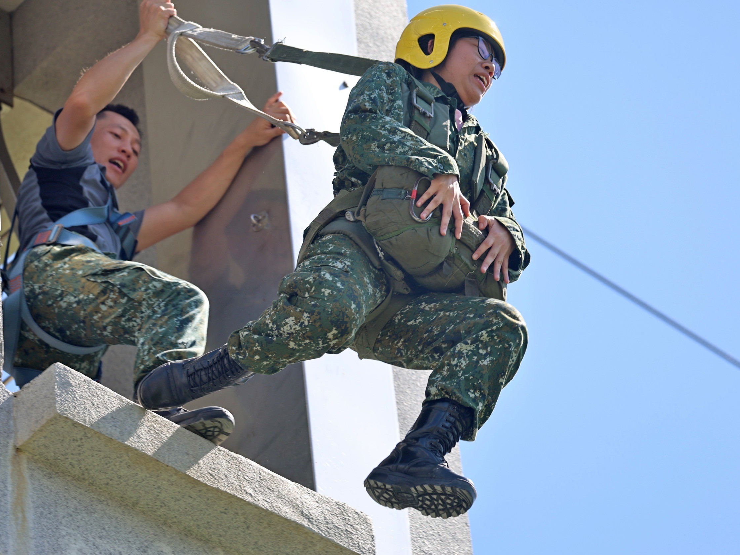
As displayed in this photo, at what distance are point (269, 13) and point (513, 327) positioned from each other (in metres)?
3.95

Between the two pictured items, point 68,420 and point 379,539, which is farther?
point 379,539

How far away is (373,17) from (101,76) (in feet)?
10.9

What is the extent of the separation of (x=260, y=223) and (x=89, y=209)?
1.18m

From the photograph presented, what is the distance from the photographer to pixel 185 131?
1260 centimetres

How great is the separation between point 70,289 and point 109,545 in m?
1.63

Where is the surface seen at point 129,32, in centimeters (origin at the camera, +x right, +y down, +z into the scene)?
(-148, -151, 1472)

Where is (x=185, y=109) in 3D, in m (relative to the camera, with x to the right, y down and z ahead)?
(-0.98, -0.89, 12.69)

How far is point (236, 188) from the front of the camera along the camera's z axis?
11.6 metres

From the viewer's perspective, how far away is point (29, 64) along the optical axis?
15607mm

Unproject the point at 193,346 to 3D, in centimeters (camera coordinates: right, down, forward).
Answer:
(-65, 25, 873)

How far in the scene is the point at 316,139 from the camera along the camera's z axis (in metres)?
10.0

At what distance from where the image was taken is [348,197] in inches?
337

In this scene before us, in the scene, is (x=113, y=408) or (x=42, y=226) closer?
(x=113, y=408)

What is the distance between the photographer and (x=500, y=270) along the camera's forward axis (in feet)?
28.1

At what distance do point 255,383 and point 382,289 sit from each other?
2.16 metres

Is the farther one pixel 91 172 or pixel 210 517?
pixel 91 172

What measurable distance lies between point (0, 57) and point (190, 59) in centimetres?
541

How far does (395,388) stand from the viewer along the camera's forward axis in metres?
11.2

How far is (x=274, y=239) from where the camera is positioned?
10890mm

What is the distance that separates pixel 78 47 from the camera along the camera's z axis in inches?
597
